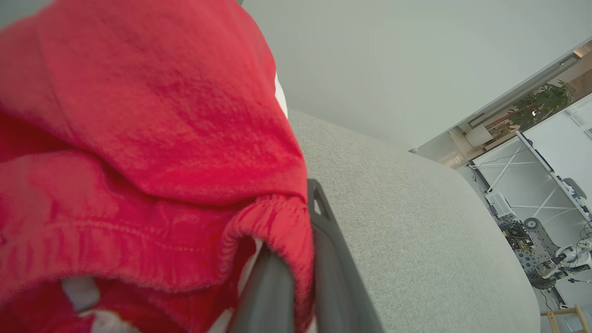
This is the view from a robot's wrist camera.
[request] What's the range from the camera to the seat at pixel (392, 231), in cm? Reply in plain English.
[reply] The seat at pixel (392, 231) has a depth from the camera of 26.2 cm.
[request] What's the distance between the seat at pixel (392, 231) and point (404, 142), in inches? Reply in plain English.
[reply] Point (404, 142) lies at a distance from the seat at pixel (392, 231) of about 32.6 in.
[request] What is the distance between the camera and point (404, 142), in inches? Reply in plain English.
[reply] The depth of point (404, 142) is 38.7 in.
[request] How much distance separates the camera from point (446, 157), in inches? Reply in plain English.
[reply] The range from the camera to point (446, 157) is 105.6 in.
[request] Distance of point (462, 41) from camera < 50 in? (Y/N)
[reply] Y
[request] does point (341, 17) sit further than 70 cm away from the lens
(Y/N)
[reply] N
